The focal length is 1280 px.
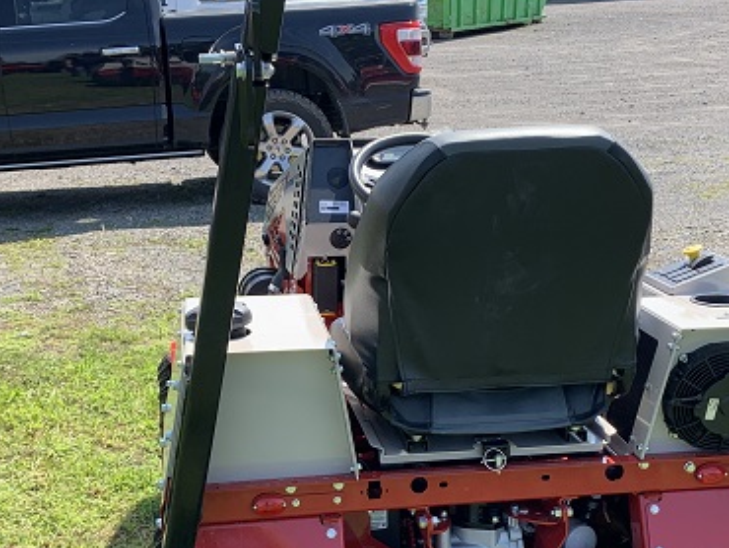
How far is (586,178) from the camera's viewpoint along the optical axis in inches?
97.6

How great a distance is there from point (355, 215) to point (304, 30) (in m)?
5.50

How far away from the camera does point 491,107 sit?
49.9ft

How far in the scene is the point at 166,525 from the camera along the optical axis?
8.72ft

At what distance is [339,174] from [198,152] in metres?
5.37

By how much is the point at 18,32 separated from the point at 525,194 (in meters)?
7.43

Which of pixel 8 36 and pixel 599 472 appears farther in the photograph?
pixel 8 36

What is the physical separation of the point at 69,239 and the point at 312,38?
2321mm

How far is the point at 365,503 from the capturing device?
2830 millimetres

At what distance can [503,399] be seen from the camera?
9.18 ft

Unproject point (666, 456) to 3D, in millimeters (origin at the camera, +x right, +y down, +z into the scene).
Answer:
(694, 418, 2911)

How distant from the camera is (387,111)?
32.3ft

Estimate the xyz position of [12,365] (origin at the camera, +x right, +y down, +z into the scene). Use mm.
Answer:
(-1700, 445, 6231)

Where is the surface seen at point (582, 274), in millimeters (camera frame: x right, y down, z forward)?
(441, 2, 2589)

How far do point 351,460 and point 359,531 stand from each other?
35 centimetres

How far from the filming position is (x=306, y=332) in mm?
2887

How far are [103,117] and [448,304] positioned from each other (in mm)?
7206

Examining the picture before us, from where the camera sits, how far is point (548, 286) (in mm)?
2596

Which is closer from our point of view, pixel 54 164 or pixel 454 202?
pixel 454 202

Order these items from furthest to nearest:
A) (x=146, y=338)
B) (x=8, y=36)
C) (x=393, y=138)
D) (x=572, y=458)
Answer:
(x=8, y=36), (x=146, y=338), (x=393, y=138), (x=572, y=458)

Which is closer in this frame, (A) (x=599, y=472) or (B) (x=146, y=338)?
(A) (x=599, y=472)

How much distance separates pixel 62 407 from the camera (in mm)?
5646

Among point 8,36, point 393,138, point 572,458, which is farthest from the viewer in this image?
point 8,36
